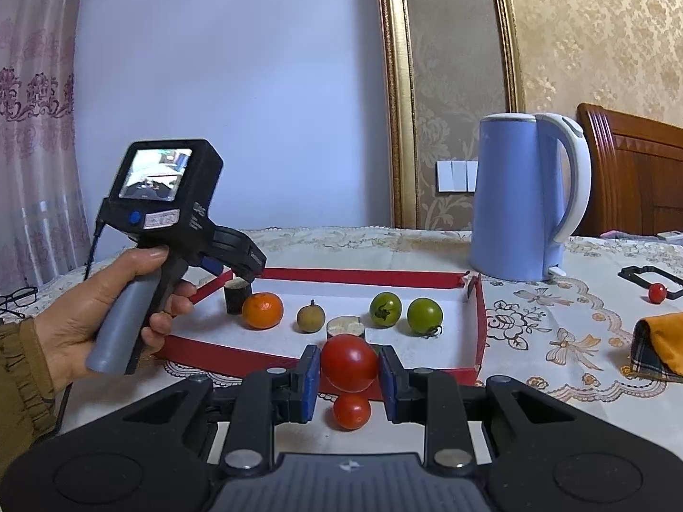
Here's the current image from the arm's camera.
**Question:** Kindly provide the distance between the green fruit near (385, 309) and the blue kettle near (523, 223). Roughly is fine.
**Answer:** 24 cm

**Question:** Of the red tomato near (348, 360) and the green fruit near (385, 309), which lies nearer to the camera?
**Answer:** the red tomato

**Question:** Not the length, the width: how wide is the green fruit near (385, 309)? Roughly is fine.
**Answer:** 3 cm

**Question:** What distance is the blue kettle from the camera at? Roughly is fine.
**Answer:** 43 cm

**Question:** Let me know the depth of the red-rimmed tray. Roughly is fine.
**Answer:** 28 cm

